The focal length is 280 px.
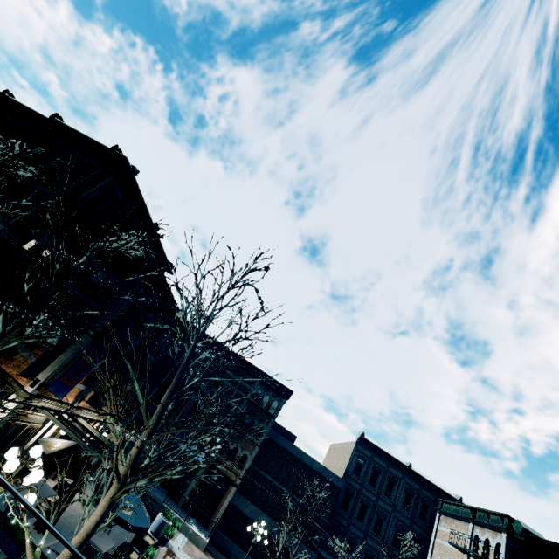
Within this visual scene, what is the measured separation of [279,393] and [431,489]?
17201 millimetres

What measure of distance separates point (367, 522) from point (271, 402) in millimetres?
13417

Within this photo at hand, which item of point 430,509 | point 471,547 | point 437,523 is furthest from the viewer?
point 430,509

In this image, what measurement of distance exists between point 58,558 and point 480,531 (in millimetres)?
25249

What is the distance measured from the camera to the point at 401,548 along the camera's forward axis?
1711cm

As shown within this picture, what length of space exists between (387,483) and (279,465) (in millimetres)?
10580

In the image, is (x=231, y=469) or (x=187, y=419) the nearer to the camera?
(x=187, y=419)

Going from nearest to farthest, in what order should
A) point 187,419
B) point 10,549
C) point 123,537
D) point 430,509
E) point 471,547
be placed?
1. point 187,419
2. point 10,549
3. point 123,537
4. point 471,547
5. point 430,509

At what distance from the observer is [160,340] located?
1455cm

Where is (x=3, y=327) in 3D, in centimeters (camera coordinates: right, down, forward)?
(-773, 133, 782)

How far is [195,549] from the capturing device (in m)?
18.2

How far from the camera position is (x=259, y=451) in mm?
26125

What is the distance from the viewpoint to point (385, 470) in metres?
27.1

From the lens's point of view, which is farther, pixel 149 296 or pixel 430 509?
pixel 430 509

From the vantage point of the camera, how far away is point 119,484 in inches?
233

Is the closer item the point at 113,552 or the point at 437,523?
the point at 113,552

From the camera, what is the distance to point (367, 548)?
949 inches

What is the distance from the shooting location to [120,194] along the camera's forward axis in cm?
1744

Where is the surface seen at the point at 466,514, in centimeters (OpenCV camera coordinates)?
(1386, 1734, 2067)

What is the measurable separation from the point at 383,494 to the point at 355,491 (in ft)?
8.95

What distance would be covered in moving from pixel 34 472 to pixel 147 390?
9.16 ft

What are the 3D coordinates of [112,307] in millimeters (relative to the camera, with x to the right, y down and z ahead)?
(-6971, 1147, 11648)

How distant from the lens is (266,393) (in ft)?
87.0
